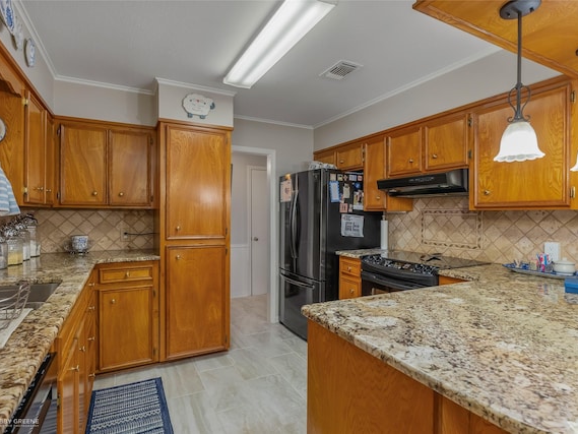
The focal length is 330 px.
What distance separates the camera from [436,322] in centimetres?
111

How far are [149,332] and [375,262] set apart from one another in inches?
79.4

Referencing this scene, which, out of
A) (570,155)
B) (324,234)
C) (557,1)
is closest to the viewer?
(557,1)

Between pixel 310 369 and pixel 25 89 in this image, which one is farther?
pixel 25 89

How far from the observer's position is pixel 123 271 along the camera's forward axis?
8.83ft

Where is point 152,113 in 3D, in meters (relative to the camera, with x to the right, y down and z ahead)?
(-1.29, -0.98, 3.11)

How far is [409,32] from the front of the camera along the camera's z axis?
207 cm

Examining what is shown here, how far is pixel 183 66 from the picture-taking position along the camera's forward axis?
2571mm

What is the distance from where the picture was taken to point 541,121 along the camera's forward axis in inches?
79.7

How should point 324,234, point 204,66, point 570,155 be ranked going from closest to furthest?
point 570,155
point 204,66
point 324,234

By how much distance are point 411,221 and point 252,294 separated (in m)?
2.96

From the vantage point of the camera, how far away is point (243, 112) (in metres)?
3.68

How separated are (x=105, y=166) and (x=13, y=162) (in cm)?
97

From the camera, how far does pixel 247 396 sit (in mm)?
2368

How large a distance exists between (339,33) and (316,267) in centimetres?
209

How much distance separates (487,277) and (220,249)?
7.01 feet

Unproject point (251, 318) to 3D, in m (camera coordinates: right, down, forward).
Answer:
(-0.47, 1.29, 4.13)

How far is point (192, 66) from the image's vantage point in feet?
8.43

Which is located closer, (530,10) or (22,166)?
(530,10)

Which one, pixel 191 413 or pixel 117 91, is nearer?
pixel 191 413

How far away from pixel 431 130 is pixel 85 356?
9.61 feet

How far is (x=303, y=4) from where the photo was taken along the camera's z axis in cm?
166

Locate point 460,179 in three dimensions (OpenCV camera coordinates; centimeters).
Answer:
(132, -29, 250)
